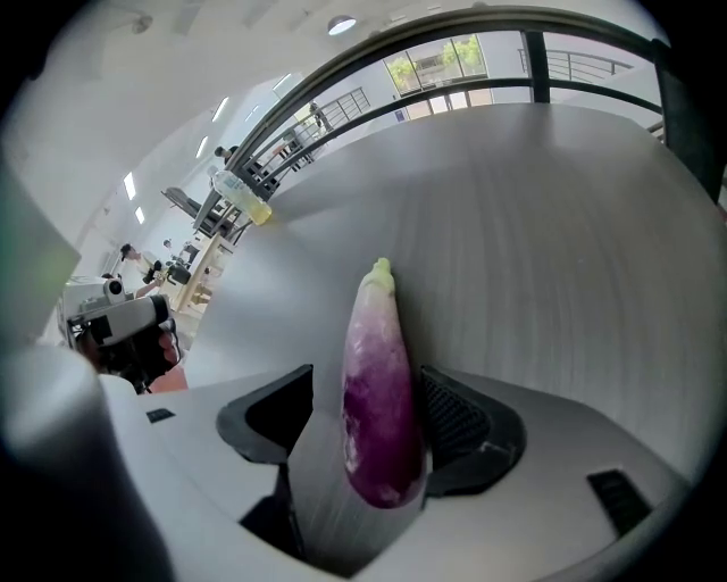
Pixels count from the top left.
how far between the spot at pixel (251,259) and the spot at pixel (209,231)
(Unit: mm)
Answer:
Approximately 2205mm.
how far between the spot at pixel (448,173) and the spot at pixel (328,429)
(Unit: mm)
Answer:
Approximately 301mm.
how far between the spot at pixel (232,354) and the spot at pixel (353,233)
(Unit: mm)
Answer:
Approximately 269mm.
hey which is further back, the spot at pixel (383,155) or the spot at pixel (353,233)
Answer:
The spot at pixel (383,155).
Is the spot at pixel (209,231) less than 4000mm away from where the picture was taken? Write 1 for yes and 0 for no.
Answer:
1
